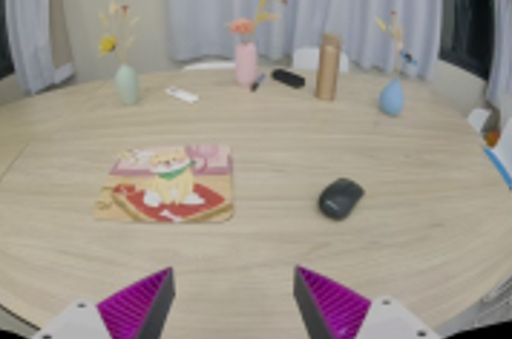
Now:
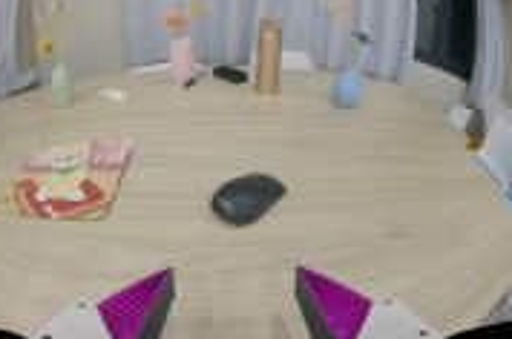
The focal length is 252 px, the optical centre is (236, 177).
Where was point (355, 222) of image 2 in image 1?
[409, 216]
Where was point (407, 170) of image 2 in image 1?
[440, 174]
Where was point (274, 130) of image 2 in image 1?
[342, 138]
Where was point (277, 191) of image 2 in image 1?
[359, 192]
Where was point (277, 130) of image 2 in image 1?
[344, 138]
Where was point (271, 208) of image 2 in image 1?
[356, 206]
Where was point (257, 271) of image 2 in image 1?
[356, 252]
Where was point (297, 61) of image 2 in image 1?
hidden
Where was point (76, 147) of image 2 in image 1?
[169, 151]
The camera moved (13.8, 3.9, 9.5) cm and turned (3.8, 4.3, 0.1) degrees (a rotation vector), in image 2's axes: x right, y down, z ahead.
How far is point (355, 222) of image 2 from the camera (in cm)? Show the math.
Same point in image 1: (409, 216)
Lens distortion: too large to triangulate
Depth ≈ 31.5 cm
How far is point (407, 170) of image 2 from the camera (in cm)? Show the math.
Same point in image 1: (440, 174)
Lens distortion: too large to triangulate
Depth ≈ 42.0 cm
